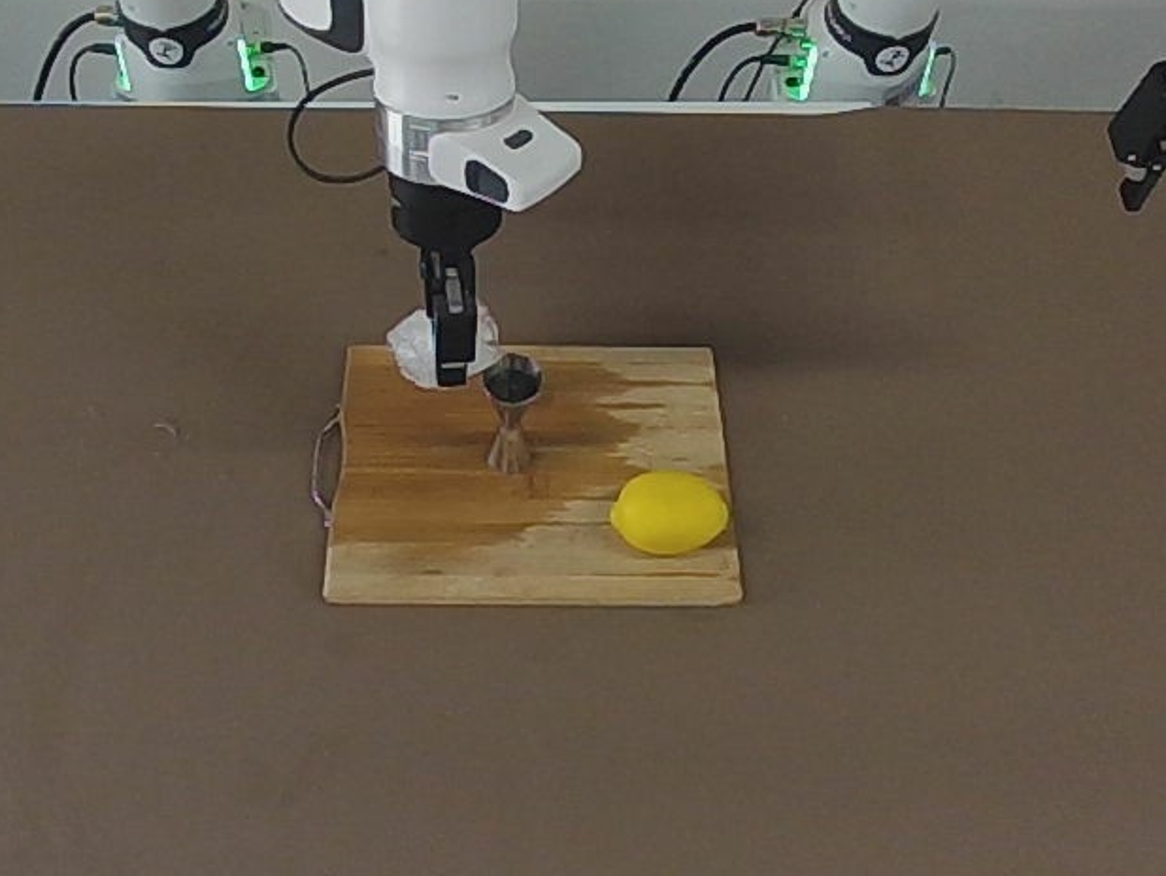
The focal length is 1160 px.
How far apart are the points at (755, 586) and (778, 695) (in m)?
0.087
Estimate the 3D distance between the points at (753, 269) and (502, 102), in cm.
48.8
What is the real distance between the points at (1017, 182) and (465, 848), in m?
0.834
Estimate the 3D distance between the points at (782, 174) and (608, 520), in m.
0.456
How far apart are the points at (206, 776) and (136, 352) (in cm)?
38.7
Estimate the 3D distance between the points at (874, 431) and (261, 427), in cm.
53.6
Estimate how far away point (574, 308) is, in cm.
109.2
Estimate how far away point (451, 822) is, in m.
0.819
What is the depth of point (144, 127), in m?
1.223
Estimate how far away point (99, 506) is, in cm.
95.9
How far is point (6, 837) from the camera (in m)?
0.809
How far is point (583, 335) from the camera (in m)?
1.068
